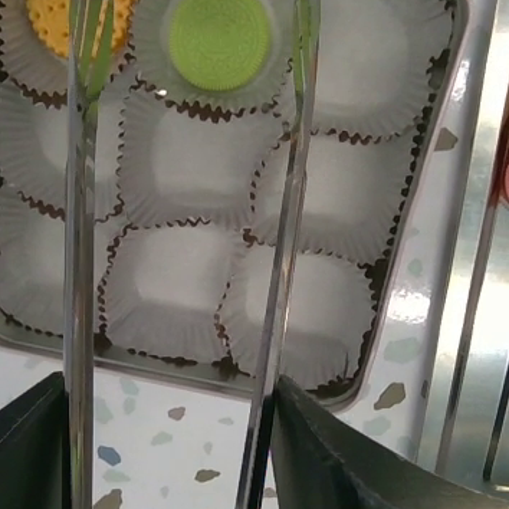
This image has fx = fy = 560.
Operator: Swiping the paper cup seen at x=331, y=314 away from the gripper: right or left, from the camera's view?
a: left
b: right
Robot: b: right
Operator: Taking the paper cup as zero, is the gripper's sideways error toward the camera's left or right?
a: left
b: right
Robot: a: left
